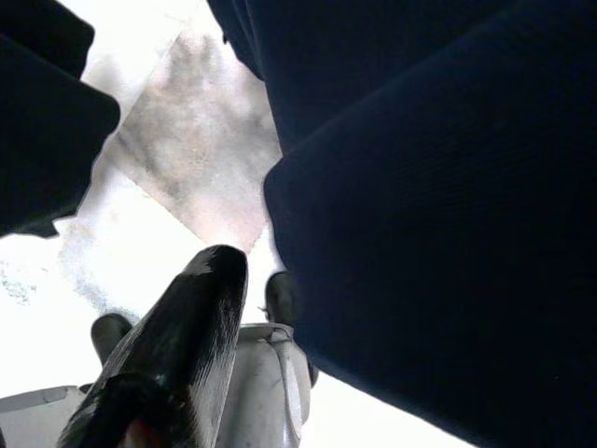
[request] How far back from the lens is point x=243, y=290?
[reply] 4.0 inches.
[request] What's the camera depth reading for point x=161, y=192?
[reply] 24.4 inches.
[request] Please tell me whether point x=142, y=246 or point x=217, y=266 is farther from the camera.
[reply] Point x=142, y=246.
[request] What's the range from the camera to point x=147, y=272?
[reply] 24.4 inches.
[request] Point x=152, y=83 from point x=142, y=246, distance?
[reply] 10.6 inches.
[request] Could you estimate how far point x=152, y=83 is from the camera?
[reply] 24.3 inches.
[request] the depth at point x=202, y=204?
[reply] 24.4 inches.
